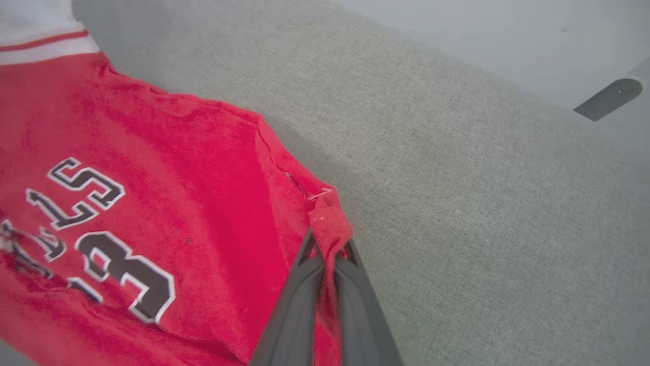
what is distance of pixel x=252, y=211 to the camera
I need it in m. Answer: 0.177 m
Is pixel x=277, y=81 in excess of 0.38 m from the lens? (yes/no) Answer: no
From the camera, how far is pixel x=194, y=278 in m? Answer: 0.166 m
distance from camera to pixel x=170, y=225 in m? Answer: 0.176 m
